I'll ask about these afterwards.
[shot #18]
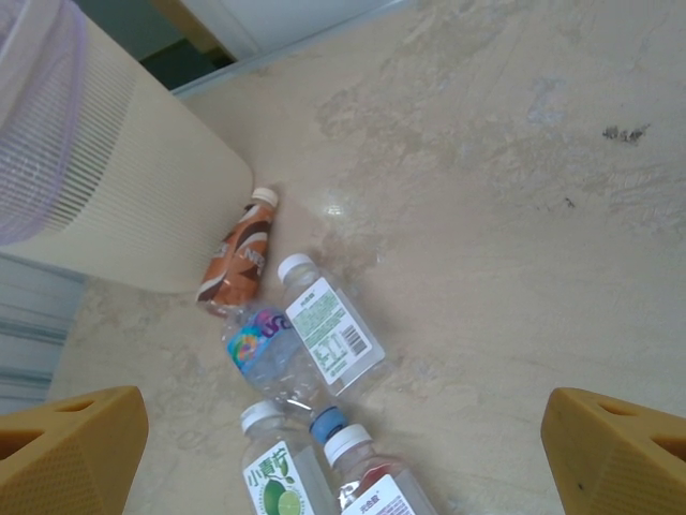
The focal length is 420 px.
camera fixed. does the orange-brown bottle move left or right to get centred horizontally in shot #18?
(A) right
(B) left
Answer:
A
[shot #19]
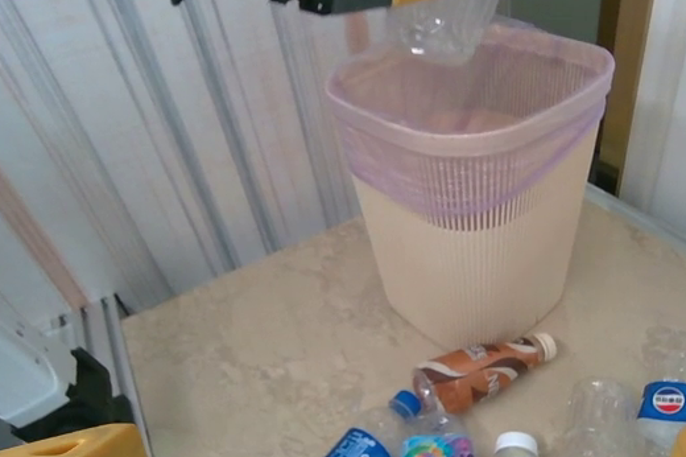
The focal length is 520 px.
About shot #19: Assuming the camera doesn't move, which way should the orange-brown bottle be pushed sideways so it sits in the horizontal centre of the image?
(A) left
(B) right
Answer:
A
